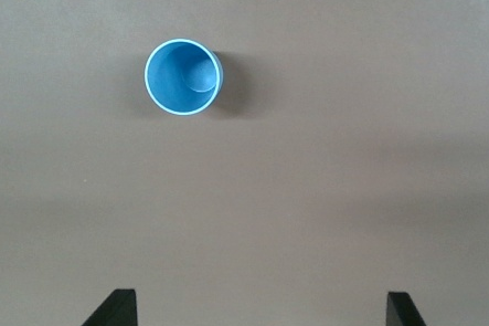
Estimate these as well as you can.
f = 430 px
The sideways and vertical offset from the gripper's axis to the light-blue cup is 128 millimeters to the left and 109 millimeters up.
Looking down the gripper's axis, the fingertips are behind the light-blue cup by 398 millimeters.
